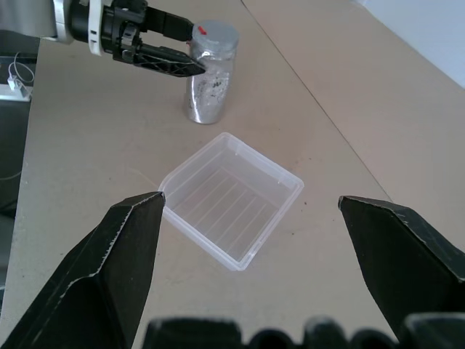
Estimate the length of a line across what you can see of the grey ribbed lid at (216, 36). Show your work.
True size ≈ 4.9 cm
Edge pixels: (192, 36), (238, 36)
Apparent size = 238 − 192 = 46 px
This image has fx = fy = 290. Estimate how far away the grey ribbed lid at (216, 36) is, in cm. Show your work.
Depth = focal length × true size ÷ apparent size = 290 × 4.9 ÷ 46 = 30.9 cm
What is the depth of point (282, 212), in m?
0.288
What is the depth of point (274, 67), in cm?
50.2
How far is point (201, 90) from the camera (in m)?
0.333
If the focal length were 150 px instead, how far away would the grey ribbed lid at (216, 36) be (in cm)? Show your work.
Depth = focal length × true size ÷ apparent size = 150 × 4.9 ÷ 46 = 16.0 cm
